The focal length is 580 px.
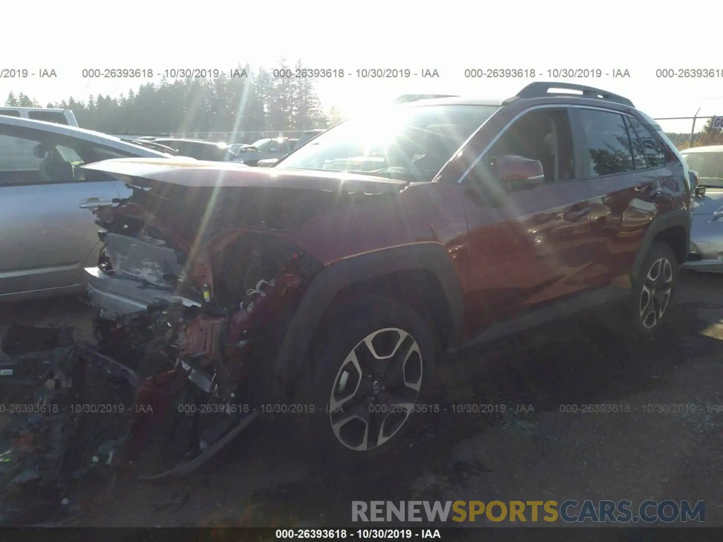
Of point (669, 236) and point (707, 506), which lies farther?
point (669, 236)

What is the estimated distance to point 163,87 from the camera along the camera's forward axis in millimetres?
57406

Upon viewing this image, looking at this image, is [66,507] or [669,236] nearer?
[66,507]

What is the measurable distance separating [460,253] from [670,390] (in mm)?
2072

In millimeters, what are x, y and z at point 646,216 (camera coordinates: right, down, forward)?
(2217, -426, 4508)

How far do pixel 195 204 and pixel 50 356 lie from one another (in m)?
1.09

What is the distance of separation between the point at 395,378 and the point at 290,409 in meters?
0.59

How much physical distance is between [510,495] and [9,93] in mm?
57626

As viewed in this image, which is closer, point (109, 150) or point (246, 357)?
point (246, 357)

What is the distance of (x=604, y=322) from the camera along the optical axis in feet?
16.9

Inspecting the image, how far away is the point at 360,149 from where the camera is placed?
3879 mm

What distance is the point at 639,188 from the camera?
4.42 meters

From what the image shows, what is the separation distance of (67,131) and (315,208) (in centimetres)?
332

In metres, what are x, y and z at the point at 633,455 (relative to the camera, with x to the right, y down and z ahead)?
(1.49, 1.02, 3.18)

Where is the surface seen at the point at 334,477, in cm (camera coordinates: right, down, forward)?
(-13, 102, 286)

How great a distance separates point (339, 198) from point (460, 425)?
63.2 inches

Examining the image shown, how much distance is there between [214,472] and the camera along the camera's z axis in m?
2.93

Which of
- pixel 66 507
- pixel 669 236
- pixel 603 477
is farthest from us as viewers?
pixel 669 236

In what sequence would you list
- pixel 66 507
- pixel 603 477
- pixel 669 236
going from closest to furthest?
pixel 66 507, pixel 603 477, pixel 669 236

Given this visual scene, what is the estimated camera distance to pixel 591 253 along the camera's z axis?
3998 millimetres

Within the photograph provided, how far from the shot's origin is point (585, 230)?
3.89 meters

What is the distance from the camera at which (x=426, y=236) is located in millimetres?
2906

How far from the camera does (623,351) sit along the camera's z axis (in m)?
4.70
